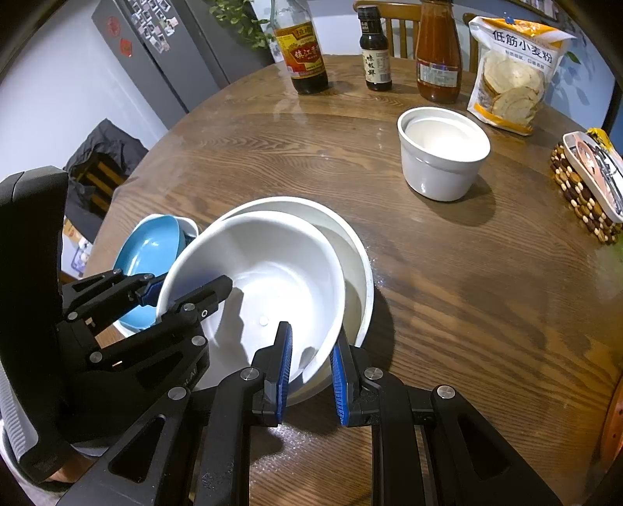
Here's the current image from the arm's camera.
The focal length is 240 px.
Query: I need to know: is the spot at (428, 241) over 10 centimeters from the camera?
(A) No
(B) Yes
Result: (B) Yes
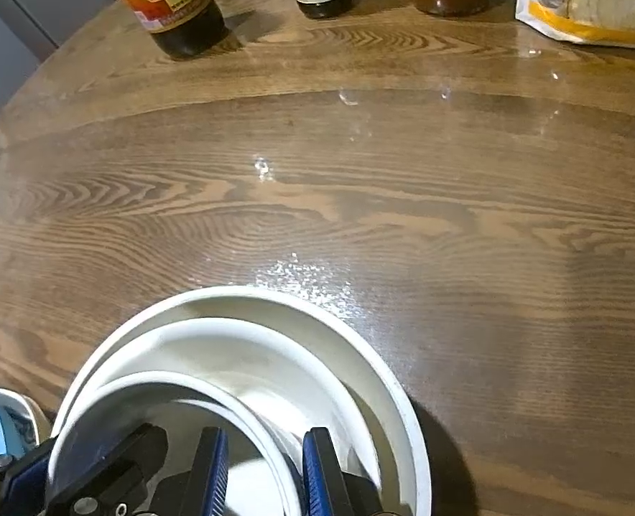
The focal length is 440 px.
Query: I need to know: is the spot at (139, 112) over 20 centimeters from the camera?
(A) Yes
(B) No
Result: (A) Yes
